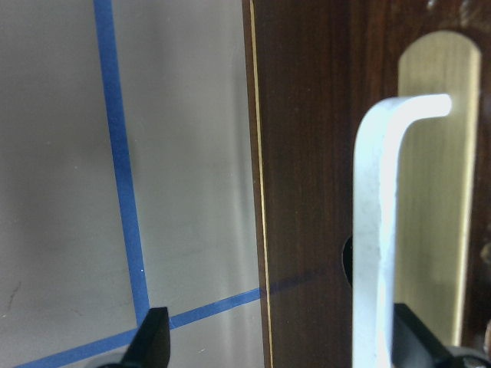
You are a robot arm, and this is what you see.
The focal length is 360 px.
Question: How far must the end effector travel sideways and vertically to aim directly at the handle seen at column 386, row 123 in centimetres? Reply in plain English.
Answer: 3.1 cm to the right and 8.2 cm up should do it.

